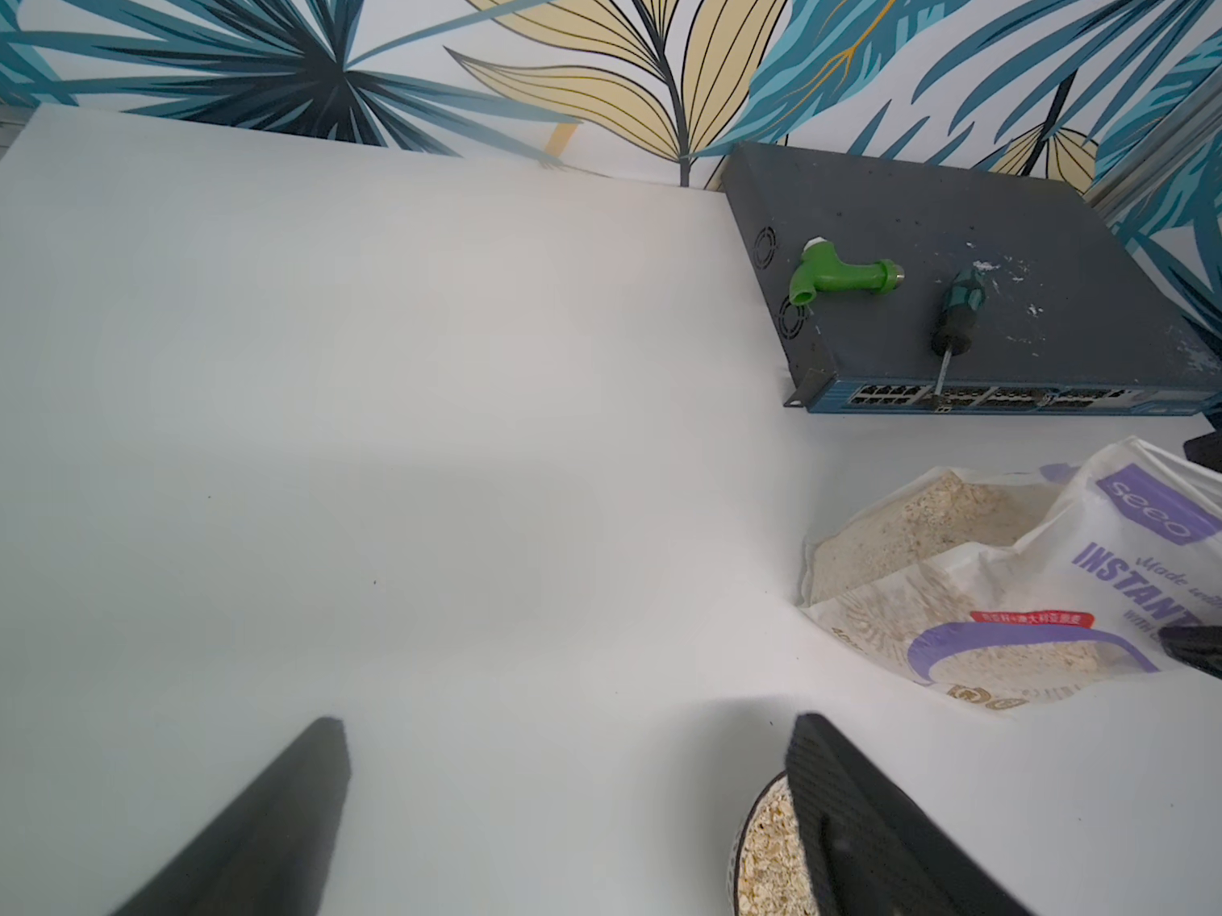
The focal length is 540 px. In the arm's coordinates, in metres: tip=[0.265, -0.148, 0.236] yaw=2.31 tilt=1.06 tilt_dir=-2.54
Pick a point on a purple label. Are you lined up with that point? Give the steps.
Purple label: at (1150, 504)
Going straight down, the gripper lands at: (464, 783)
Offset right in the image ~ 0.233 m
Offset up in the image ~ 0.079 m
Image right, in the arm's axes = (cos(yaw), sin(yaw)) = (cos(2.31), sin(2.31)) = (-0.674, 0.739)
Image up, in the arm's axes = (-sin(yaw), cos(yaw)) = (-0.739, -0.674)
Move = offset right * image right + offset up * image up = 0.233 * (-0.674, 0.739) + 0.079 * (-0.739, -0.674) = (-0.215, 0.119) m
Goal = tip + move = (0.265, -0.148) + (-0.215, 0.119) = (0.050, -0.029) m
Distance to move = sqrt((-0.215)**2 + 0.119**2) = 0.246 m
Lined up (within 0.02 m)? 0.246 >= 0.02, so no
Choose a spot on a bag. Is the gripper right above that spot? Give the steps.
Bag: at (1011, 588)
Going straight down, the gripper lands at: (464, 783)
Offset right in the image ~ 0.224 m
Offset up in the image ~ 0.066 m
Image right, in the arm's axes = (cos(yaw), sin(yaw)) = (cos(2.31), sin(2.31)) = (-0.674, 0.739)
Image up, in the arm's axes = (-sin(yaw), cos(yaw)) = (-0.739, -0.674)
Move = offset right * image right + offset up * image up = 0.224 * (-0.674, 0.739) + 0.066 * (-0.739, -0.674) = (-0.200, 0.121) m
Goal = tip + move = (0.265, -0.148) + (-0.200, 0.121) = (0.065, -0.027) m
Distance to move = sqrt((-0.200)**2 + 0.121**2) = 0.234 m
Lined up (within 0.02 m)? 0.234 >= 0.02, so no
